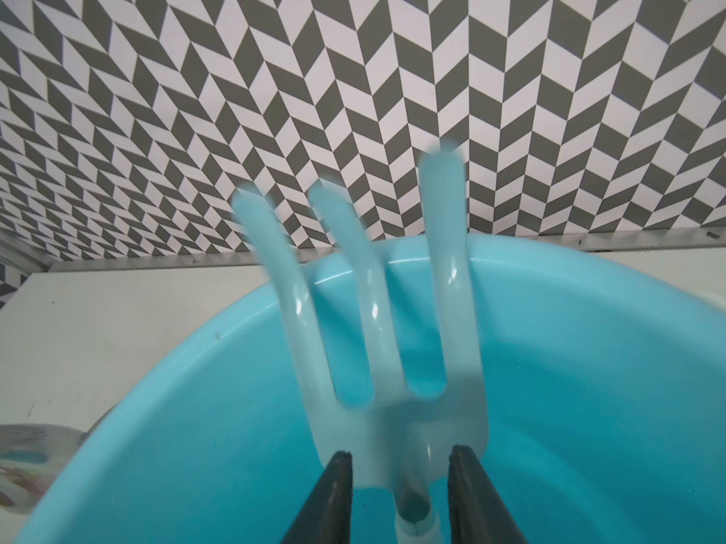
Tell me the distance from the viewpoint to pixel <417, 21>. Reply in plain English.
Pixel <417, 21> has a depth from the camera of 203 mm.
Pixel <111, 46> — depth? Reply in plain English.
The camera sees pixel <111, 46> at a depth of 249 mm.
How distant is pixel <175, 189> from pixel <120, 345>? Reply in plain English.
The distance from pixel <120, 345> to pixel <175, 189> is 201 mm.
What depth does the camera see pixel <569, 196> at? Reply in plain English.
Along the camera's viewing axis, pixel <569, 196> is 284 mm out.
